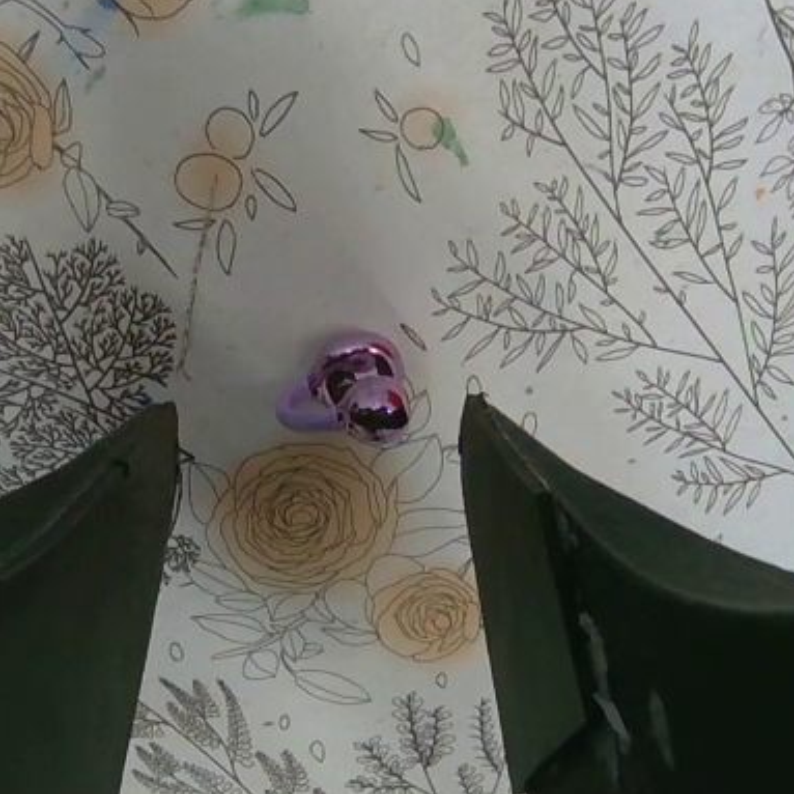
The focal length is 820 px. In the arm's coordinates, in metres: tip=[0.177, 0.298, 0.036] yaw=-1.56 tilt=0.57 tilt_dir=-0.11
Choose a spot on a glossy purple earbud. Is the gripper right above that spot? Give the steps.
Glossy purple earbud: at (351, 390)
Where the gripper would land: (315, 397)
Error right in the image: about 0.006 m
Error up in the image: about 0.005 m
Image right, in the arm's axes = (cos(yaw), sin(yaw)) = (cos(-1.56), sin(-1.56)) = (0.011, -1.000)
Image up, in the arm's axes = (-sin(yaw), cos(yaw)) = (1.000, 0.011)
Move = error right * image right + error up * image up = 0.006 * (0.011, -1.000) + 0.005 * (1.000, 0.011) = (0.005, -0.006) m
Goal = tip + move = (0.177, 0.298) + (0.005, -0.006) = (0.182, 0.292) m
Length of the move = sqrt(0.005^2 + (-0.006)^2) = 0.008 m
Lined up (within 0.02 m)? 0.008 < 0.02, so yes
